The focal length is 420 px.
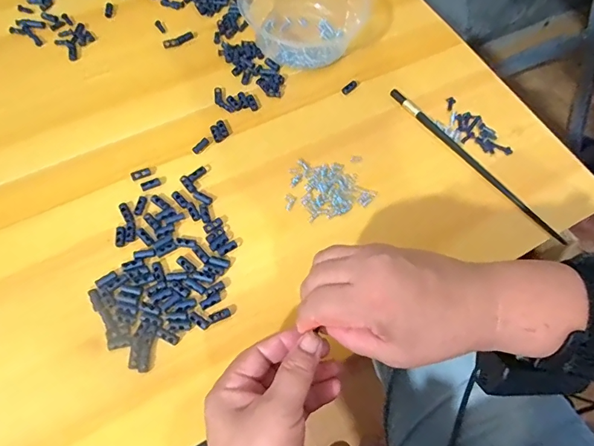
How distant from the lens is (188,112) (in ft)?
1.475

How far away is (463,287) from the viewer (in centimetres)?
24.9

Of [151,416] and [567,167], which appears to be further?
[567,167]

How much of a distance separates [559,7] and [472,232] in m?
1.057

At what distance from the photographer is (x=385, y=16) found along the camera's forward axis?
0.518m

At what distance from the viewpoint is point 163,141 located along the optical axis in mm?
432

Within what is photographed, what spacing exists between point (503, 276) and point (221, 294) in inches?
8.84

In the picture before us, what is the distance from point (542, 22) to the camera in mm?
1120

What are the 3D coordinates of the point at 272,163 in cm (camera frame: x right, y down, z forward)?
(-2.5, -6.0, 43.0)

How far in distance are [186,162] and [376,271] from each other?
255 millimetres

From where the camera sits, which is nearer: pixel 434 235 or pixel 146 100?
pixel 434 235

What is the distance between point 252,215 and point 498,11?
97.5 cm

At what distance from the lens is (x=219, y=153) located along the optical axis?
43.1cm

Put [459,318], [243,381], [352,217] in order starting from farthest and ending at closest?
[352,217], [243,381], [459,318]

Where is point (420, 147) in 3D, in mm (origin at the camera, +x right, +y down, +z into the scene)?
(131, -80, 451)

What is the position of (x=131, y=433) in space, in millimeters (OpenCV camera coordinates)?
(-126, 160, 324)

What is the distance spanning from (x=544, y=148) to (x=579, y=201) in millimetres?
67

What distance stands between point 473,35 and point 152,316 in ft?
3.506

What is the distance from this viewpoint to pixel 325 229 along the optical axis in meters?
0.402

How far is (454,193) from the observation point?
1.399ft

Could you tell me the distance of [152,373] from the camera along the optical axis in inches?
13.47

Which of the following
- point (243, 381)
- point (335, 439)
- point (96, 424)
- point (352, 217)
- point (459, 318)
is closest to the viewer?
point (459, 318)

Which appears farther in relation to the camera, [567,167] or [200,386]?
[567,167]
